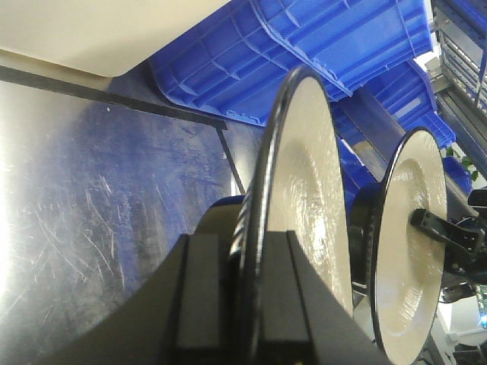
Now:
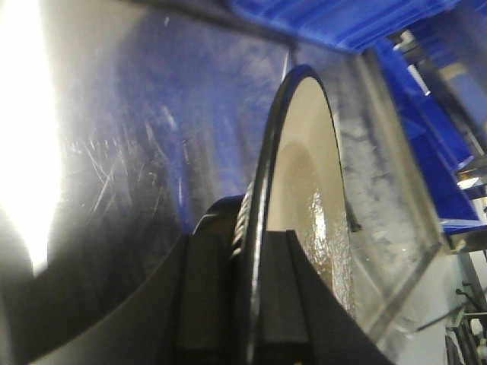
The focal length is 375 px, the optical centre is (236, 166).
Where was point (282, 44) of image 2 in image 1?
[210, 126]
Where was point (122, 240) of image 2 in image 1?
[60, 283]
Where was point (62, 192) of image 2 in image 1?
[12, 244]
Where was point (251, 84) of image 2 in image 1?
[181, 157]
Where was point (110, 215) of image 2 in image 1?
[52, 262]
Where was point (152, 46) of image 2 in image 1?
[95, 129]
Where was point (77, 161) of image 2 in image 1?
[26, 220]
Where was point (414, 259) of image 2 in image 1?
hidden
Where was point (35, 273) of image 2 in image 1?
out of view
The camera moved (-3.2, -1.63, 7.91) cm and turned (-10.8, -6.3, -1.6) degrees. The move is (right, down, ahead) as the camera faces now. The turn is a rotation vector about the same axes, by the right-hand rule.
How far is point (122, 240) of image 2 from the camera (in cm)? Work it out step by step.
Same point in image 1: (60, 283)
Lens distortion: small
Corrected for the turn = (60, 283) rotated by (10.8, 6.3, 1.6) degrees = (112, 202)
Parallax in y = 202 - 240 = -38 px
Pixels from centre = 202 - 166 = 36 px
Depth = (focal length * move down - pixels from centre * move ahead) / parallax = (375 * (-1.63) - 36 * 7.91) / (-38) = (-611.25 - 284.76) / (-38) = -896.01 / (-38) = 23.6 cm
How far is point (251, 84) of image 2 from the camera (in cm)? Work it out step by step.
Same point in image 1: (181, 157)
Lens distortion: small
Corrected for the turn = (181, 157) rotated by (10.8, 6.3, 1.6) degrees = (223, 84)
Parallax in x = 223 - 251 = -28 px
Pixels from centre = 223 - 236 = -13 px
Depth = (focal length * move right - pixels from centre * move ahead) / parallax = (375 * (-3.2) - (-13) * 7.91) / (-28) = (-1200 - (-102.83)) / (-28) = -1097.17 / (-28) = 39.2 cm
